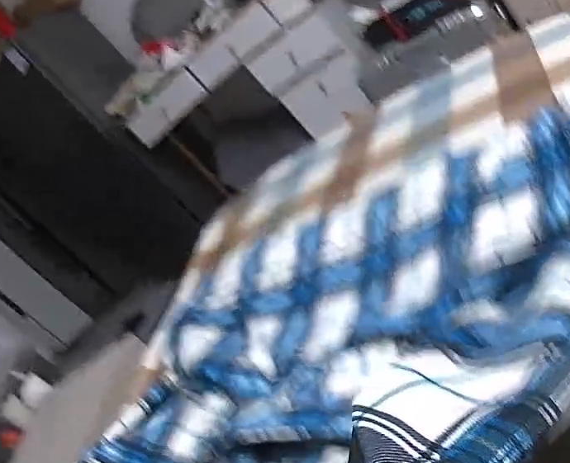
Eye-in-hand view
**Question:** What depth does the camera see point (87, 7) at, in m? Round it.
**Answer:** 2.25 m

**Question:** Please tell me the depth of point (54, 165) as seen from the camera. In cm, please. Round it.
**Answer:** 229 cm

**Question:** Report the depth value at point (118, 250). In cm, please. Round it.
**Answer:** 260 cm

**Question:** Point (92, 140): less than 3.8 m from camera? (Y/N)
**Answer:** Y

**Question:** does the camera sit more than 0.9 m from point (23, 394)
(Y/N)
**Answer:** Y

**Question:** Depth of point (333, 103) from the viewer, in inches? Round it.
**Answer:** 73 in

